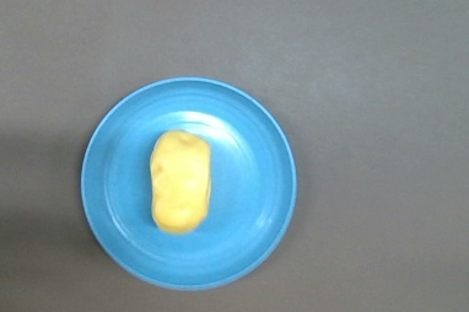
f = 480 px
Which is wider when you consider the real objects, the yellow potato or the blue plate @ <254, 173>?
The blue plate.
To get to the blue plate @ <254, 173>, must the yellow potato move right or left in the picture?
Right.
